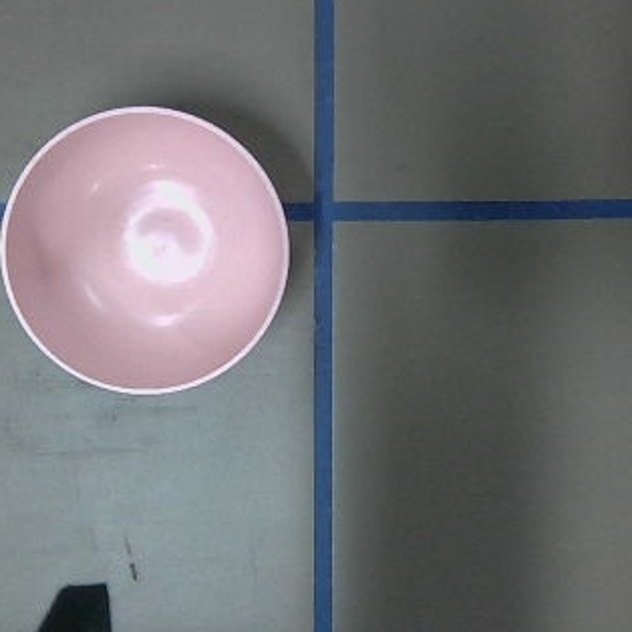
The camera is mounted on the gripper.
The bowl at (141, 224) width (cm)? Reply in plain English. The real-world width of the bowl at (141, 224) is close to 13.5 cm.
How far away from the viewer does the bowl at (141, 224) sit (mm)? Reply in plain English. The range from the camera to the bowl at (141, 224) is 480 mm.
